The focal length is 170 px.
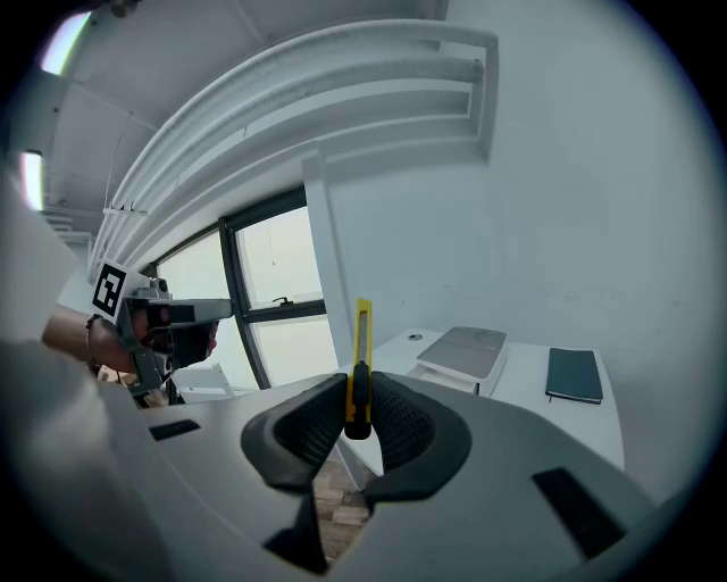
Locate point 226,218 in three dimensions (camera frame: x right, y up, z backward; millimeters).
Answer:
(-1162, 594, -1175)

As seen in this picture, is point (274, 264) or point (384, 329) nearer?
point (384, 329)

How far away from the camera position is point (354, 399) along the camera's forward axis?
98 mm

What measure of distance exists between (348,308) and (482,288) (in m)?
0.727

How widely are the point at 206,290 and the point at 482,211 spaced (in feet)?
7.613

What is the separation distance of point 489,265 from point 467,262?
0.420 feet

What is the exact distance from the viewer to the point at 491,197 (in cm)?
72.9

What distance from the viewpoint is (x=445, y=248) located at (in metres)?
0.808

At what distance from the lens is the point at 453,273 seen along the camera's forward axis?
2.687 feet

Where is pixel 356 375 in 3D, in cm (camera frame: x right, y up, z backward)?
(-0.5, -5.5, -10.2)

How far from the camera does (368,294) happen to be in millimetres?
894

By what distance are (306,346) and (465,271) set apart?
4.065 feet

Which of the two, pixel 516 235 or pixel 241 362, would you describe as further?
pixel 241 362

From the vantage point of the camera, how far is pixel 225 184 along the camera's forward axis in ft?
2.841

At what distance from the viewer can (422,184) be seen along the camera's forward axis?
0.778 meters

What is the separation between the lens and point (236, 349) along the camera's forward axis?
1.396 m

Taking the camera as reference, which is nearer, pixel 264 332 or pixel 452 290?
pixel 452 290

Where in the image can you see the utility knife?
(361,342)
